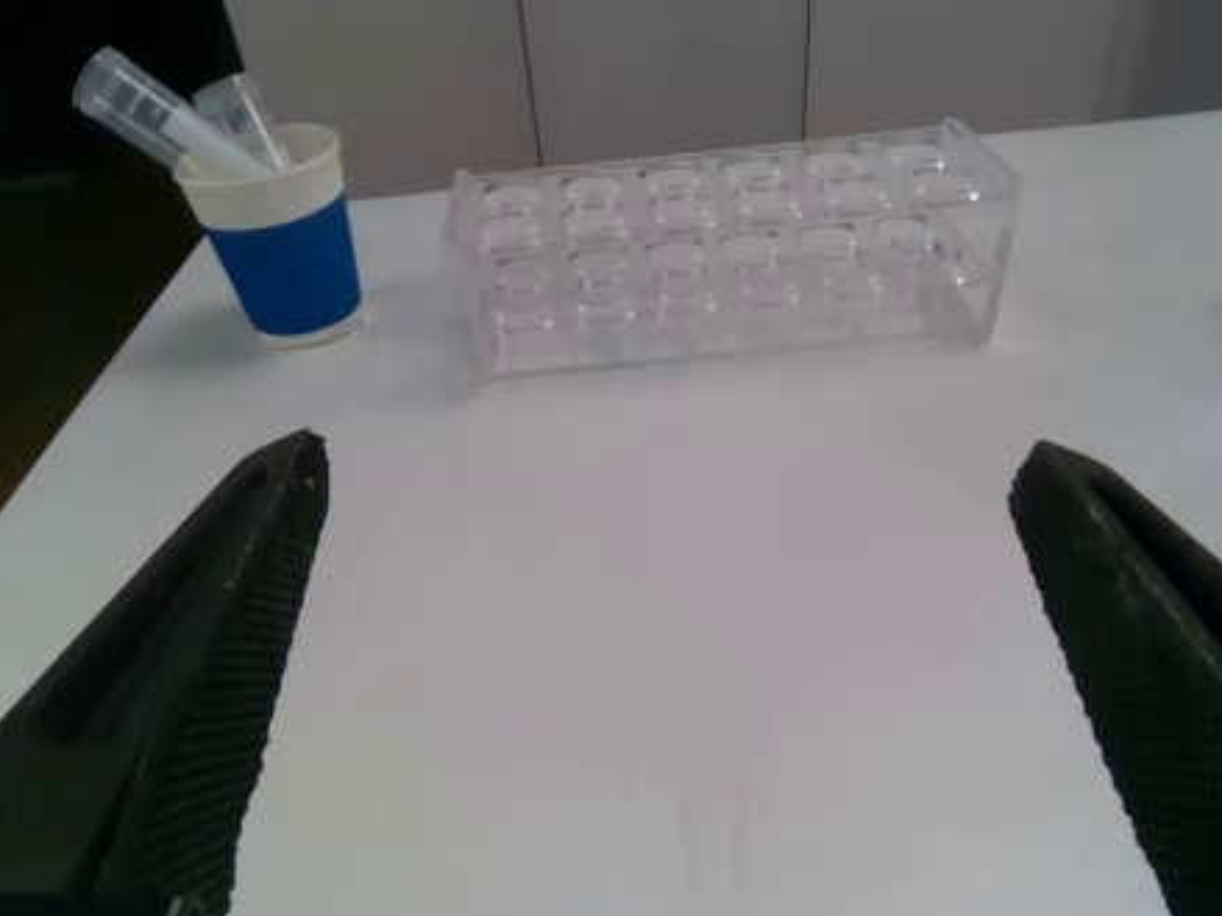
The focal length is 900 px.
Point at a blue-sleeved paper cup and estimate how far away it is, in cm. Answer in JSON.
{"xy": [276, 218], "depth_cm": 41.6}
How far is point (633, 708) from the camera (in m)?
0.28
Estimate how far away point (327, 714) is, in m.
0.29
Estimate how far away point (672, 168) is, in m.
0.42
